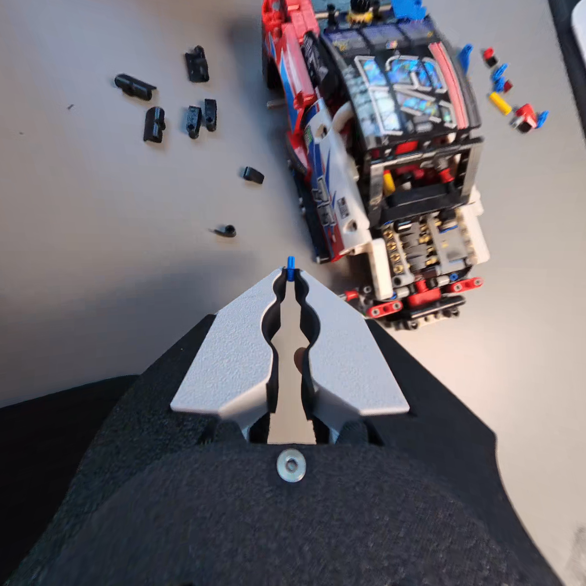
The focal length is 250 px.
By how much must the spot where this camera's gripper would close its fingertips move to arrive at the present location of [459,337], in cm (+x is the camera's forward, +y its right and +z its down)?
(4.7, 13.5, 5.0)

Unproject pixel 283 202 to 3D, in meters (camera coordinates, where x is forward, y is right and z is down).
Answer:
(0.194, -0.008, -0.072)

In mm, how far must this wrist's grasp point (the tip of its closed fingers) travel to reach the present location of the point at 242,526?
124

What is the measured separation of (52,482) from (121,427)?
0.146m

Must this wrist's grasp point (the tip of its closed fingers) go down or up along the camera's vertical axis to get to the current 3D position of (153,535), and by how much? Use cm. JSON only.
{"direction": "down", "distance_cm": 5.5}

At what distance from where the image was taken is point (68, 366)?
0.542ft

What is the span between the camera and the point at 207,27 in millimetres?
201

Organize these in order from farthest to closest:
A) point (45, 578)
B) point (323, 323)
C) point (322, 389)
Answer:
point (323, 323)
point (322, 389)
point (45, 578)

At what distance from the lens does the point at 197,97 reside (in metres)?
0.195

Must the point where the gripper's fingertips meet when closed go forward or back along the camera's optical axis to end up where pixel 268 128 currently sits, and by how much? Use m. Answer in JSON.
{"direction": "forward", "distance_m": 0.046}

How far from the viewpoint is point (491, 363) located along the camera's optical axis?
0.200 meters

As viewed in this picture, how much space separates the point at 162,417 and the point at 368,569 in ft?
0.169

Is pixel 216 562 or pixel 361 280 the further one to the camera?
pixel 361 280

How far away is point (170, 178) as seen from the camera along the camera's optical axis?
186 mm

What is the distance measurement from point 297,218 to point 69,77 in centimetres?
20.0

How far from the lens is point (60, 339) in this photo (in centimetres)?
16.7

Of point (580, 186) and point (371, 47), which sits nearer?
point (371, 47)

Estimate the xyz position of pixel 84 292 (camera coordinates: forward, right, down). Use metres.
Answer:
(0.171, -0.145, -0.001)

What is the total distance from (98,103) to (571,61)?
1.415 ft

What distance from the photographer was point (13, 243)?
16.9 cm

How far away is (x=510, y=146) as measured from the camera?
22.3cm

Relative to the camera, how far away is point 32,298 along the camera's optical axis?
0.167m

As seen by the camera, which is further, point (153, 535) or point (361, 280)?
point (361, 280)

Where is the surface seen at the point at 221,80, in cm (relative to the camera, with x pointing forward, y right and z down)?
(19.8, -5.8, -17.2)

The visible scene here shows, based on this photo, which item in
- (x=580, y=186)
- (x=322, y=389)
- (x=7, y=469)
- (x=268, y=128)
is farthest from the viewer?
(x=580, y=186)

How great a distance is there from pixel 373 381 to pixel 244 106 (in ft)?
0.743

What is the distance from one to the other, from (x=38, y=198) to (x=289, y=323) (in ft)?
0.652
